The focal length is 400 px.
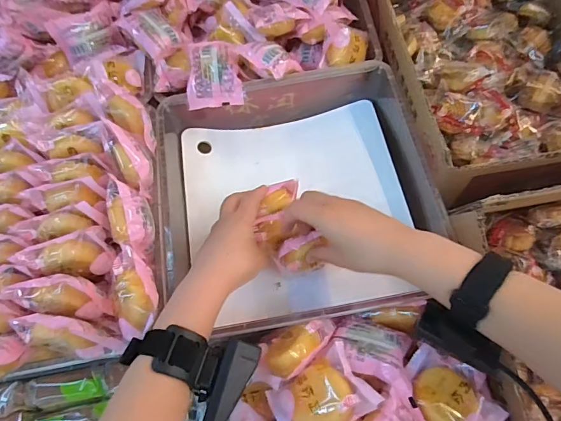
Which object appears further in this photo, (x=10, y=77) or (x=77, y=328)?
(x=10, y=77)

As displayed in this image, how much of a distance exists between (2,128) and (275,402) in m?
0.408

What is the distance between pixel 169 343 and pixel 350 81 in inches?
15.60

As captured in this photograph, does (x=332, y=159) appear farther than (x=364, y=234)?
Yes

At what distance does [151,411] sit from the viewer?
0.281m

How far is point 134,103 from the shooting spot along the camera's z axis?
0.430 meters

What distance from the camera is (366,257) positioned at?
0.358 metres

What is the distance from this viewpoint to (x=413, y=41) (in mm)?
571

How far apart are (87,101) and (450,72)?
44.7 cm

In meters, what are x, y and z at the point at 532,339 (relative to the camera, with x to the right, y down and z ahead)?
(0.185, 0.095, 0.297)

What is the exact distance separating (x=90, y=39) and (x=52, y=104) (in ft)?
0.452

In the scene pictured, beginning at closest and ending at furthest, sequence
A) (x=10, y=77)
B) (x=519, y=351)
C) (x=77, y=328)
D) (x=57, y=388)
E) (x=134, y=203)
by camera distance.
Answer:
(x=519, y=351), (x=77, y=328), (x=134, y=203), (x=57, y=388), (x=10, y=77)

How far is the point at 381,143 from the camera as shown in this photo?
0.518 metres

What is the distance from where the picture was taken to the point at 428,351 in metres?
0.395

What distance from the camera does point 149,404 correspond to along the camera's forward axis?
0.282 m

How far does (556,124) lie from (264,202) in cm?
36.6

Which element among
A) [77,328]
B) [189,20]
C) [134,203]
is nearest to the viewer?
[77,328]

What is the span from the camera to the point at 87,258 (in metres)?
0.392

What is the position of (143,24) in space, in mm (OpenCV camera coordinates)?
(-175, -237, 515)

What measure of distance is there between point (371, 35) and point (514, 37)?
20.6cm

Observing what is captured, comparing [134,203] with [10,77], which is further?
[10,77]

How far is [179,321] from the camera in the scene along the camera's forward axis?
32.1 centimetres

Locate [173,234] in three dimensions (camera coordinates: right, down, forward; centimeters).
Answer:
(-12.9, 2.9, 48.7)
